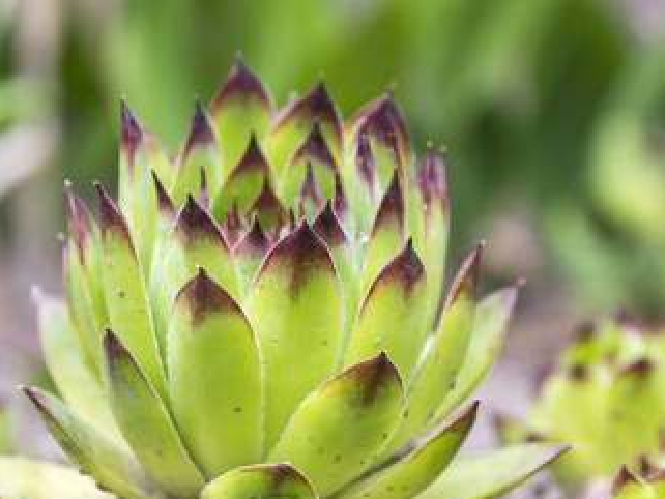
distance camera to the houseleek rosette at pixel (x=264, y=330) - 214 millimeters
the fleshy leaf at pixel (x=295, y=324) depth estimate - 212 millimeters
the surface at (x=222, y=427) camera distance - 217 millimeters
true distance the houseleek rosette at pixel (x=264, y=330) to the fleshy leaf at pixel (x=295, y=324) - 5 millimeters
Euclidean distance the surface at (x=390, y=224) to the surface at (x=222, y=427) - 37 millimeters
depth at the surface at (x=423, y=232) - 227 millimeters
the surface at (x=214, y=332) depth from viewpoint - 209 millimeters
the surface at (x=390, y=224) camera range - 217 millimeters
